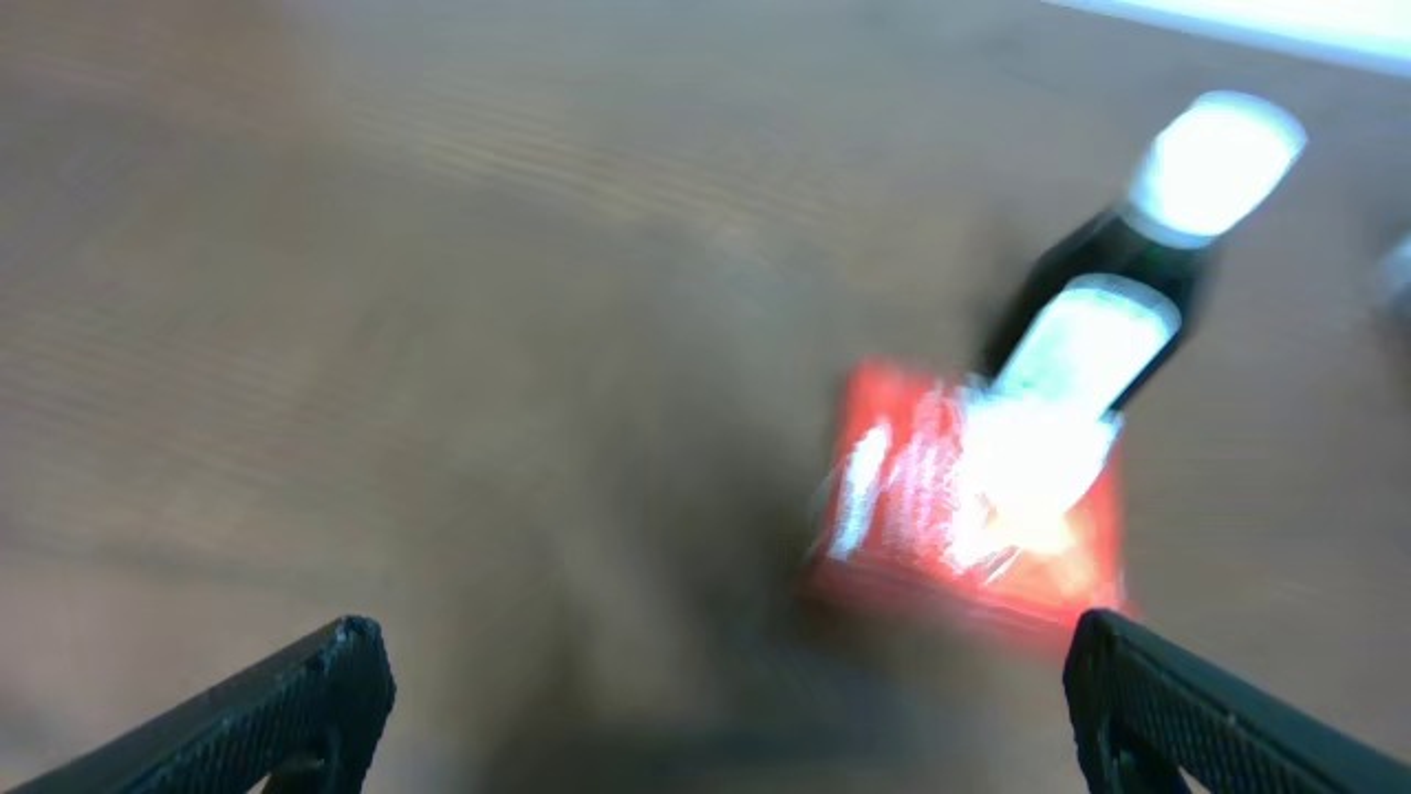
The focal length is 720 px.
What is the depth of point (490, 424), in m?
0.24
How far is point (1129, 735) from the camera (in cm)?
6.6
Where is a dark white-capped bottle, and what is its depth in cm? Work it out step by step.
Position in the image: (1094, 327)
Edges: (1090, 221), (1201, 293)
Size in pixels = √((1201 − 1090)² + (293 − 221)²) = 132 px
True size ≈ 3.8 cm
Depth = focal length × true size ÷ size in pixels = 720 × 3.8 ÷ 132 = 20.7 cm
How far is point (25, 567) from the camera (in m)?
0.20
